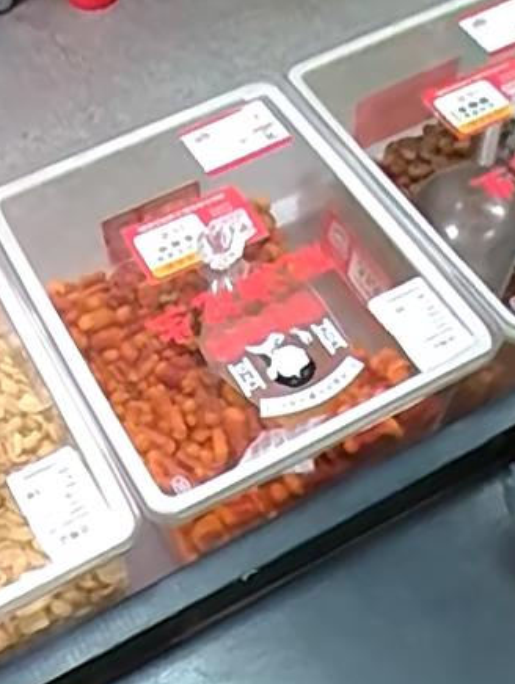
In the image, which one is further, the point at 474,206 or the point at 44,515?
the point at 474,206

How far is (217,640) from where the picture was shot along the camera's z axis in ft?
1.851

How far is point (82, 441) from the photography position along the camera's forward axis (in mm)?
512

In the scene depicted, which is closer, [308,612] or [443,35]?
[308,612]

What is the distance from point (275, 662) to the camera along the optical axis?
1.834ft

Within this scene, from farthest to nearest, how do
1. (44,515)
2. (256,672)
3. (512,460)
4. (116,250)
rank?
1. (116,250)
2. (512,460)
3. (256,672)
4. (44,515)

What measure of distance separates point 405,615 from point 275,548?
10.5 centimetres

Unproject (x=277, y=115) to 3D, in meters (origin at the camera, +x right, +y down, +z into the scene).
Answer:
(0.013, -0.164, 0.664)

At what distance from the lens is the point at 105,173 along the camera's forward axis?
66.1cm

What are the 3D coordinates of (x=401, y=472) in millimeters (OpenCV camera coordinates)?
(92, 85, 570)

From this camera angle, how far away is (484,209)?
0.733 metres

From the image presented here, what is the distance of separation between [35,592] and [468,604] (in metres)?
0.282

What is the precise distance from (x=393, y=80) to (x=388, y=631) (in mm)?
434

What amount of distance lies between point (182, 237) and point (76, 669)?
288 millimetres

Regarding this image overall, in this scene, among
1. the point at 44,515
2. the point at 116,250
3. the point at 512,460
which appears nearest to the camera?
the point at 44,515

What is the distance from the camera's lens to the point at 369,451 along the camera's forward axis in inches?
23.71

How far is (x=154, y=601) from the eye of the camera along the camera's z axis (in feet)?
1.720

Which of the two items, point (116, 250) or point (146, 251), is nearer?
point (146, 251)

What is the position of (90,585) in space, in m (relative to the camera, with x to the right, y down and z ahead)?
(-0.109, 0.159, 0.561)

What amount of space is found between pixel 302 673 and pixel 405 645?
0.228 ft

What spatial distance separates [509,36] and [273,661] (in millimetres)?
496

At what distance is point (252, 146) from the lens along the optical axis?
2.146ft

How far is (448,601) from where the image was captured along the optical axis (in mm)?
580
